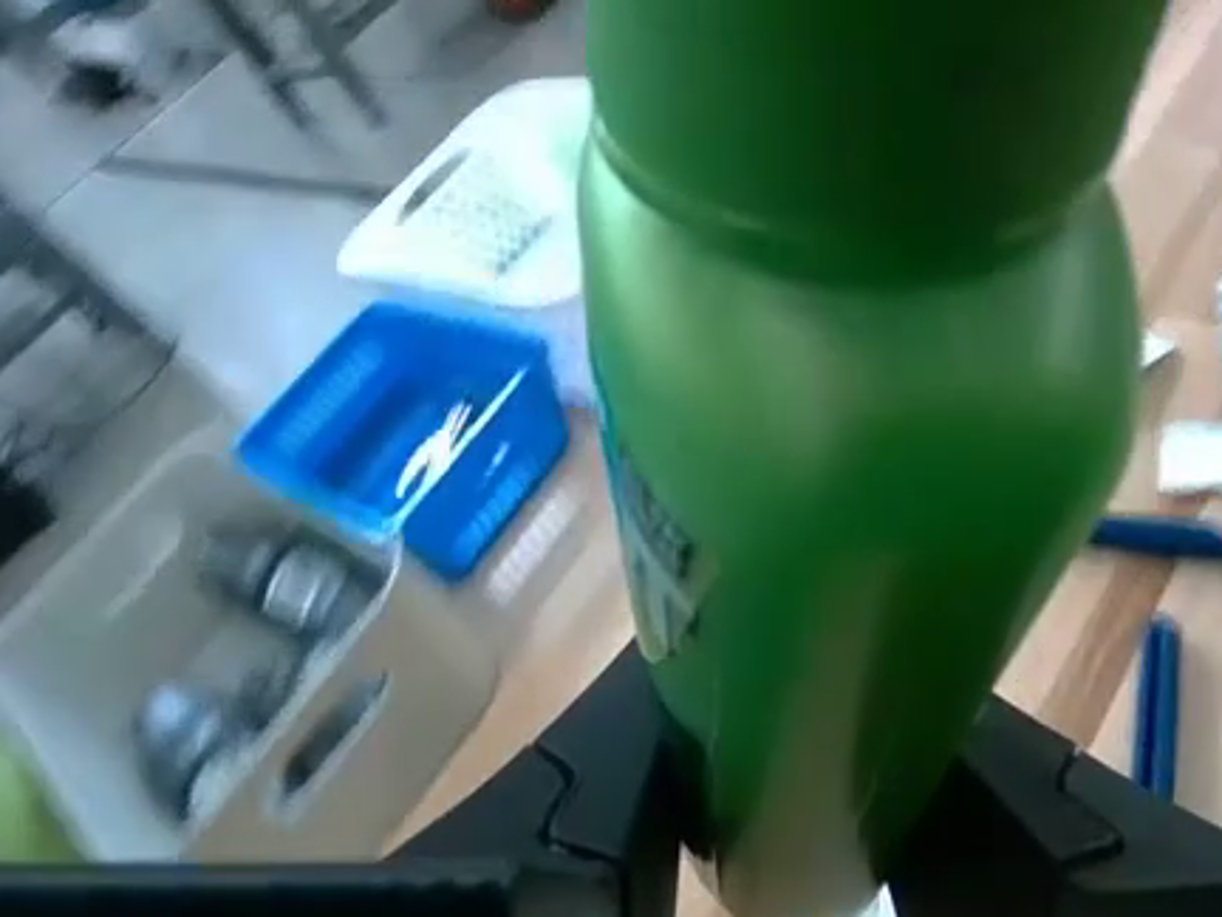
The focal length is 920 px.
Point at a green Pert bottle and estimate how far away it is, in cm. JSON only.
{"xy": [861, 281], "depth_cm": 4.1}
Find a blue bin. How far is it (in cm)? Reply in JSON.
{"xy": [408, 440], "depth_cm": 49.6}
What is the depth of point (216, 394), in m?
2.519
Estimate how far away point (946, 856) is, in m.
0.072
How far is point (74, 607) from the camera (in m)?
0.418
